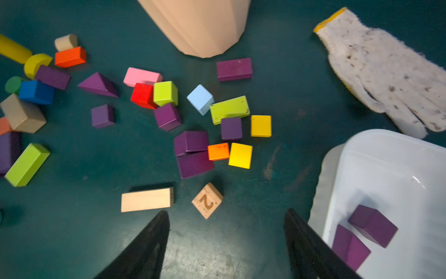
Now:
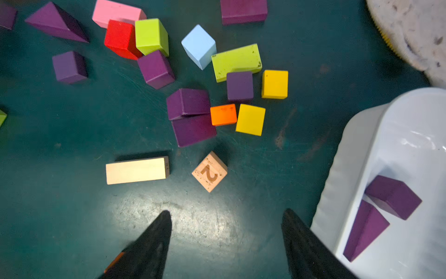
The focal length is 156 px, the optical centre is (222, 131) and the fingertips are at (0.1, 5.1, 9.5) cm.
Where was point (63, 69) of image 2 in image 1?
[98, 118]
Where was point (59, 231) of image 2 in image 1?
[74, 257]
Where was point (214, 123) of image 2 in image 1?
[211, 158]
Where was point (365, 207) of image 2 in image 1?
[346, 235]
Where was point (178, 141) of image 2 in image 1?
[181, 174]
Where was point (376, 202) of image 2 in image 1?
[359, 230]
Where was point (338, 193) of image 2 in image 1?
[320, 219]
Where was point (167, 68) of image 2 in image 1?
[176, 116]
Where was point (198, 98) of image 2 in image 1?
[199, 138]
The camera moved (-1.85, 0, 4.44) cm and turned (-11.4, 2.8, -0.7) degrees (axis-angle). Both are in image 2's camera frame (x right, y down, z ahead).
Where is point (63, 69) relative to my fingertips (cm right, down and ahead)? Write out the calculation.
Match in image 1: (98, 118)
Lens distortion: small
Without the rotation = (98, 118) rotated by (11.4, -2.8, 0.7) degrees = (80, 83)
Disparity in x = 80 - 63 = 17 px
Pixels from centre = 80 - 222 = -142 px
Depth = (focal length * move right - pixels from centre * move ahead) / disparity = (156 * (-1.85) - (-142) * 4.44) / 17 = (-288.6 - (-630.48)) / 17 = 341.88 / 17 = 20.1 cm
Right of the camera: about -20.6 cm
Down from the camera: about -7.4 cm
Offset = (right, down, depth) - fingertips = (-20.6, -7.4, 20.1) - (0.1, 5.1, 9.5) = (-20.7, -12.5, 10.6) cm
Between the fingers? no
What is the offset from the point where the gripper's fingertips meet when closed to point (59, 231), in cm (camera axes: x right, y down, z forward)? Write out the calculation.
Match in image 1: (74, 257)
Lens distortion: small, but non-square pixels can throw off triangulation
Depth: about 20.8 cm
Right of the camera: about -21.8 cm
Down from the camera: about 12.4 cm
Offset = (right, down, depth) - fingertips = (-21.8, 12.4, 20.8) - (0.1, 5.1, 9.5) = (-21.9, 7.3, 11.3) cm
Between the fingers? no
